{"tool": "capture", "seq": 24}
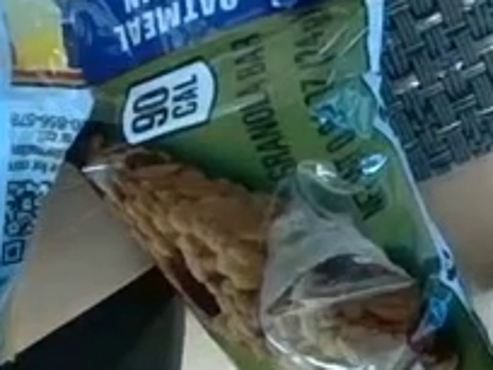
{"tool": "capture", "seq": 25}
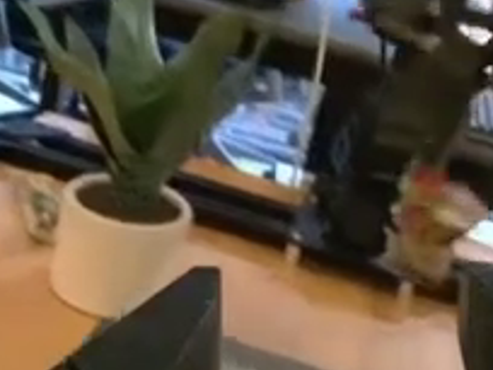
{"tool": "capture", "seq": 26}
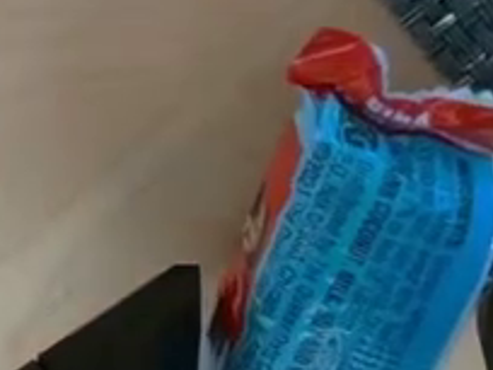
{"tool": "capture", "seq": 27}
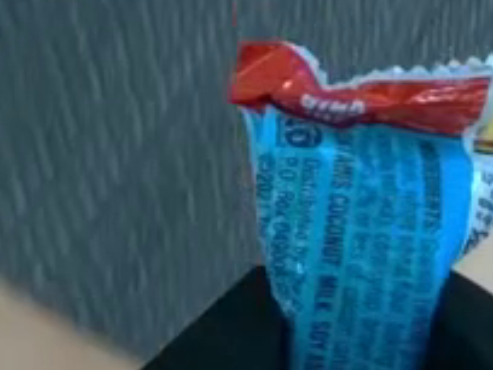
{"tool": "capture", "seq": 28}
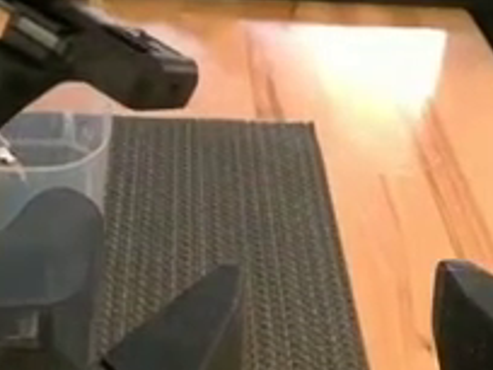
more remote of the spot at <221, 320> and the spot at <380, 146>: spot at <380, 146>
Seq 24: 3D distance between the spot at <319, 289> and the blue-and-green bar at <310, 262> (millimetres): 3
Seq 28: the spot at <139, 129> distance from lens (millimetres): 469
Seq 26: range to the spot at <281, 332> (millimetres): 95
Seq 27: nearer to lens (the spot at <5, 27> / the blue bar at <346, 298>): blue bar at <346, 298>
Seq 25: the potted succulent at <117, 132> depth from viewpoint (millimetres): 536
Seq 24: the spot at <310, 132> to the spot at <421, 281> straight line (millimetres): 22
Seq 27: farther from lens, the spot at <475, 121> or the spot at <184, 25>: spot at <184, 25>
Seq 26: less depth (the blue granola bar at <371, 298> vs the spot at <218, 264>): blue granola bar at <371, 298>
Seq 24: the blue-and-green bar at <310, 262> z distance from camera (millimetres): 84
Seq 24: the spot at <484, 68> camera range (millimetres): 96
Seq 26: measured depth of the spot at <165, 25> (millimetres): 102
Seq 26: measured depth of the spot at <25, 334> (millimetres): 119
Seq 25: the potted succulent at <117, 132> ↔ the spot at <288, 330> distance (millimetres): 210
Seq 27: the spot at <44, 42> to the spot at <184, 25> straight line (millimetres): 35
